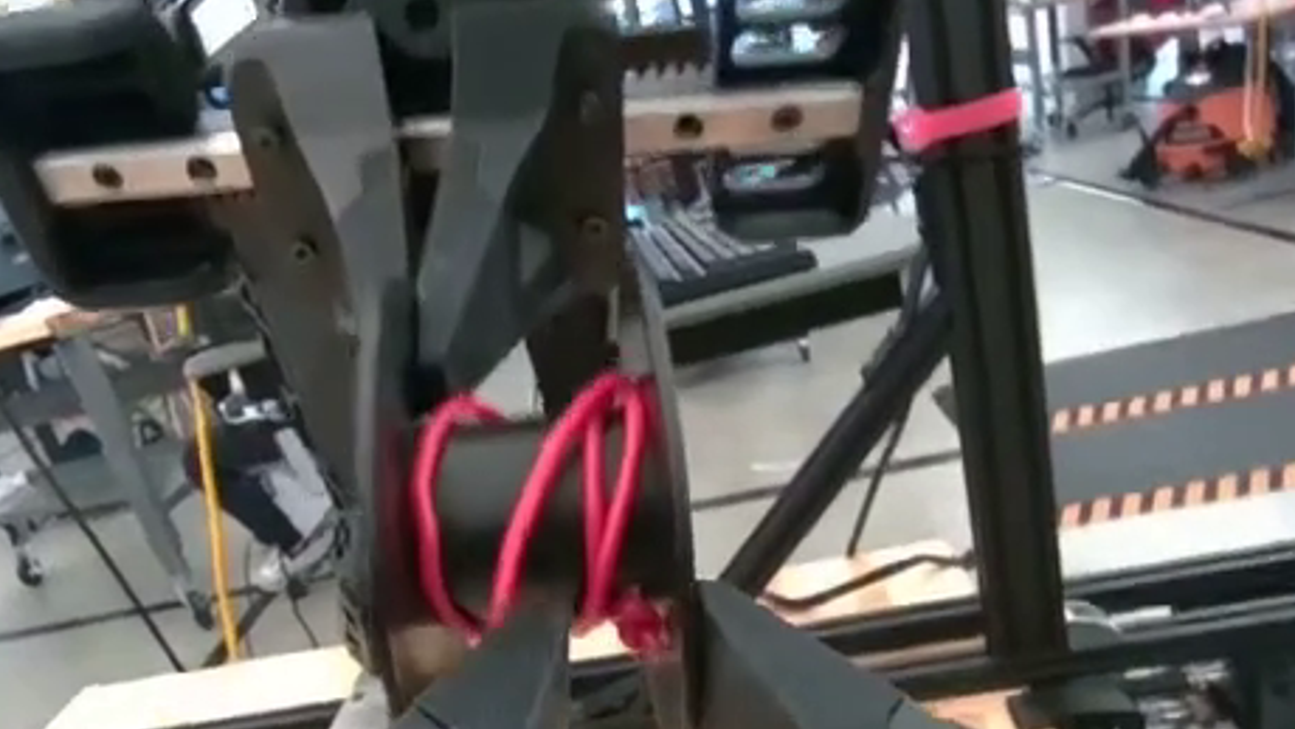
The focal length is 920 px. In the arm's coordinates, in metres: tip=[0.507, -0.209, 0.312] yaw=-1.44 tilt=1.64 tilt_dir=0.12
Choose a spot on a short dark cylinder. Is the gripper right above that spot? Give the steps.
Short dark cylinder: pixel (561, 539)
Spot straight below the gripper: (640, 626)
Gap right in the picture ≈ -0.007 m
Gap up in the picture ≈ 0.006 m
Picture right, in the arm's axes = (cos(yaw), sin(yaw)) = (cos(-1.44), sin(-1.44)) = (0.130, -0.991)
Picture up, in the arm's axes = (-sin(yaw), cos(yaw)) = (0.991, 0.130)
Move = gap right · picture right + gap up · picture up = -0.007 · (0.130, -0.991) + 0.006 · (0.991, 0.130) = (0.005, 0.008) m
Target = tip + move = (0.507, -0.209) + (0.005, 0.008) = (0.512, -0.201) m
Distance to move = √(0.005² + 0.008²) = 0.009 m
Lined up (within 0.02 m)? 0.009 < 0.02, so yes
